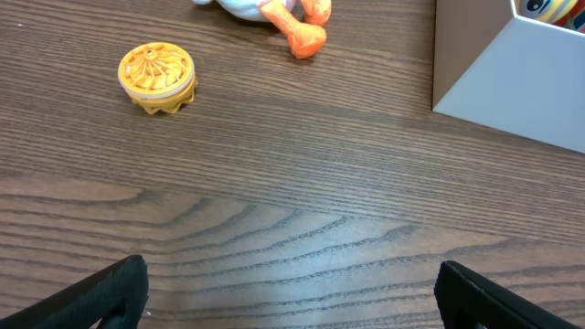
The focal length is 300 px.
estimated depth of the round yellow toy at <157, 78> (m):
0.202
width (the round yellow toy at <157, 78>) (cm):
5.0
